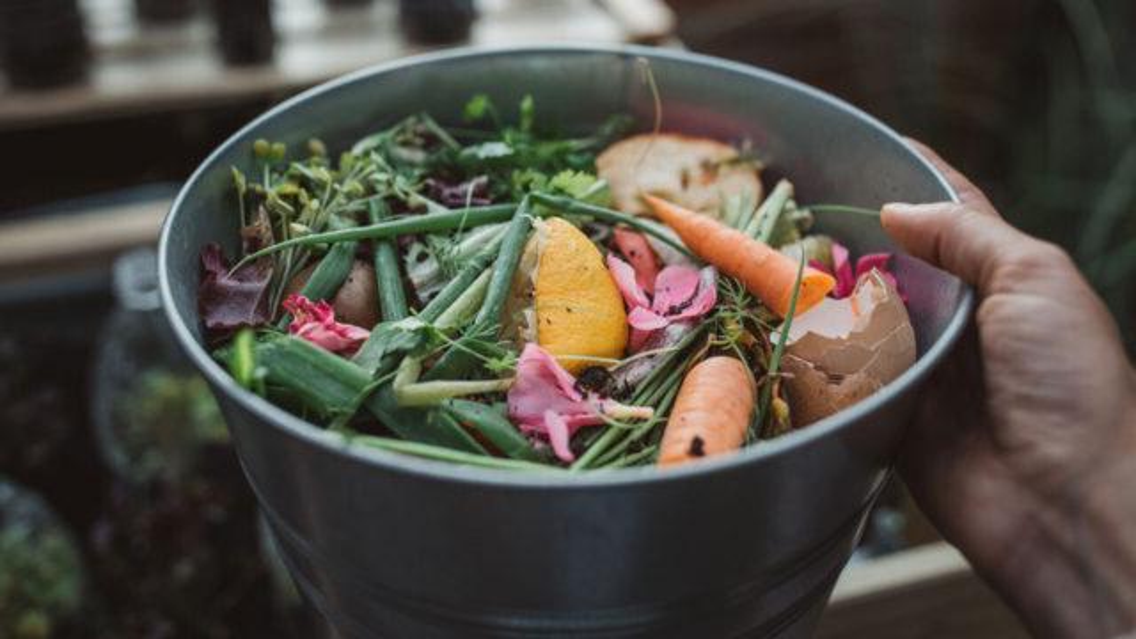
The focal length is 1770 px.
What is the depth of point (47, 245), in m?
0.75
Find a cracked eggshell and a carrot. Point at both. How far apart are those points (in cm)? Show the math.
Cracked eggshell: at (847, 350), depth ≈ 49.0 cm
Carrot: at (744, 258), depth ≈ 51.5 cm
Gap in the image plane ≈ 3.7 cm
Depth gap = 51.5 - 49.0 = 2.5 cm
Total distance = √(gap in the image plane² + depth gap²) = √(3.7² + 2.5²) = 4.5 cm
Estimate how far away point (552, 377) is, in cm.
47.4
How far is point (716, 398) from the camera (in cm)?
46.9
